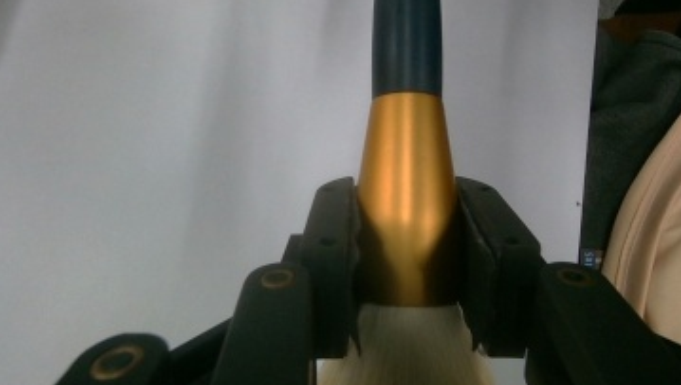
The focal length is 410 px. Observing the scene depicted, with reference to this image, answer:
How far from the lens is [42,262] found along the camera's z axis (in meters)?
0.168

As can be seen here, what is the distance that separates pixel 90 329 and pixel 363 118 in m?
0.141

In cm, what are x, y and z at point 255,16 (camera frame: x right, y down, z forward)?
(-4.0, -8.4, 19.6)

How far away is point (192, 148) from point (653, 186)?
0.264m

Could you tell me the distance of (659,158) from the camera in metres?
0.241

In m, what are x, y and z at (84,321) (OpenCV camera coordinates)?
(-0.099, 0.050, 0.165)

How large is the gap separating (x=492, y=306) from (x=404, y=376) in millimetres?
20

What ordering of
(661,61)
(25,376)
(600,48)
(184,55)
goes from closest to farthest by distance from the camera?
(25,376), (184,55), (661,61), (600,48)

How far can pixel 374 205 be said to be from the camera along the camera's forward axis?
0.078m

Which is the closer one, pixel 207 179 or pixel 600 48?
pixel 207 179

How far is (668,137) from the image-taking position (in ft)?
0.784

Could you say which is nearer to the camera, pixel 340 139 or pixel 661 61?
pixel 340 139

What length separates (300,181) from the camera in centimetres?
18.3

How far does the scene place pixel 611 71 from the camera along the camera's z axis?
267 millimetres

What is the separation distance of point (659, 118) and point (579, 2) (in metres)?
0.095

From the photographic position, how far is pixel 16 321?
0.536 ft

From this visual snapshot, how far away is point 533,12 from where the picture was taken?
212 mm

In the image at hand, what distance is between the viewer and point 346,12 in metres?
0.201

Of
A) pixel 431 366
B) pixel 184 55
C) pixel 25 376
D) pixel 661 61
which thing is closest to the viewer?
pixel 431 366

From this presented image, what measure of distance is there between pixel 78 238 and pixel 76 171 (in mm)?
28

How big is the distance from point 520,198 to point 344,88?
0.099 meters

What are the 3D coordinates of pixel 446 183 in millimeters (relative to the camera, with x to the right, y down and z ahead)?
(21, -2, 78)

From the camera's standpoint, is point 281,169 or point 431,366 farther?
point 281,169
